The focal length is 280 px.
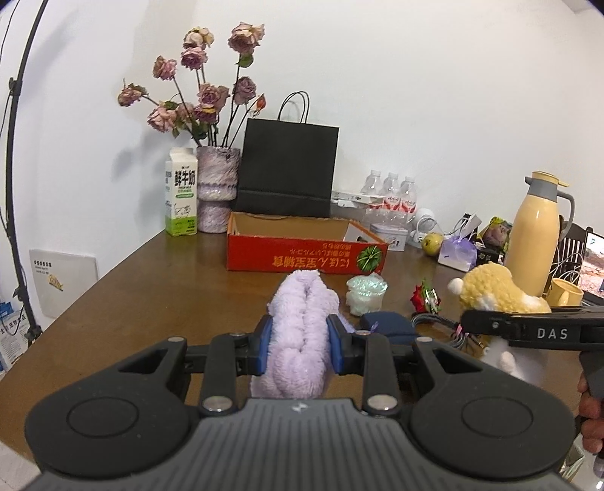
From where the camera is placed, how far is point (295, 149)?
723 mm

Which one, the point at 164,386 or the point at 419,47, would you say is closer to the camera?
the point at 164,386

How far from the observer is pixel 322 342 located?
4.94 inches

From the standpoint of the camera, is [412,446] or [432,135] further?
[432,135]

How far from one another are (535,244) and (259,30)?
0.796 m

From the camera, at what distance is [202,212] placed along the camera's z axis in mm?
755

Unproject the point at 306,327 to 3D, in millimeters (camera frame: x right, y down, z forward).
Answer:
(3, 37, 134)

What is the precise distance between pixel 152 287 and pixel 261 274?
20.4 cm

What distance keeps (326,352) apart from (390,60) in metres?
0.980

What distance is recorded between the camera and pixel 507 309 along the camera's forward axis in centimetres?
16.9

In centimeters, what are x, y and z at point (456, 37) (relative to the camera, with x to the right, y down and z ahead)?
(60.3, -82.5, 72.2)

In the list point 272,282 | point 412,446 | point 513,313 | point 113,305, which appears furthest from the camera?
point 272,282

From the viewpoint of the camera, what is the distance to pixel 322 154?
0.727 meters

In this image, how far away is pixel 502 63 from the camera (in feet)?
2.476

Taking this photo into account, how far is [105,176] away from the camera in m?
0.783

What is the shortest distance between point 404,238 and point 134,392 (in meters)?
0.831

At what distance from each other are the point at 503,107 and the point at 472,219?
63.7 centimetres

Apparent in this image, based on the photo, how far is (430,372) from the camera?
0.232 feet

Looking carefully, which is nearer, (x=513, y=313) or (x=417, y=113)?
(x=513, y=313)

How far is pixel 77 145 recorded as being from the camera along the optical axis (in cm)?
72.9

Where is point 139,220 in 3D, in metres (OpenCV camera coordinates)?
(-0.549, -0.108, 0.843)

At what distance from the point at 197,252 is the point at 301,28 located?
2.506 ft

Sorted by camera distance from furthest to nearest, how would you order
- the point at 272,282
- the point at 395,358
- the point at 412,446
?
1. the point at 272,282
2. the point at 395,358
3. the point at 412,446
